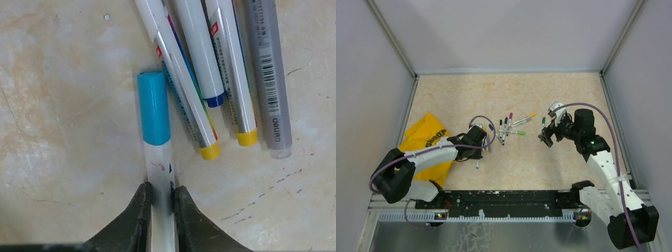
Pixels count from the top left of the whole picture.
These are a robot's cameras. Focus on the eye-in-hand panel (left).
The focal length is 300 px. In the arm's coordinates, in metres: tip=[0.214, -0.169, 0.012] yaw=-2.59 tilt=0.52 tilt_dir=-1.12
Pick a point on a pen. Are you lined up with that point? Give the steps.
Pen: pixel (158, 162)
Spot straight below the gripper: (164, 190)
Offset right in the picture ~ -0.004 m
Offset up in the picture ~ 0.019 m
Picture right, in the arm's axes = (cos(yaw), sin(yaw)) = (cos(-2.59), sin(-2.59)) = (-0.852, -0.524)
Picture up, in the arm's axes = (-sin(yaw), cos(yaw)) = (0.524, -0.852)
Move = offset right * picture right + offset up * picture up = -0.004 * (-0.852, -0.524) + 0.019 * (0.524, -0.852) = (0.013, -0.014) m
New position = tip + move = (0.214, -0.169) + (0.013, -0.014) = (0.227, -0.183) m
Length of the move = sqrt(0.013**2 + (-0.014)**2) = 0.019 m
Lined up (within 0.02 m)? 0.019 < 0.02, so yes
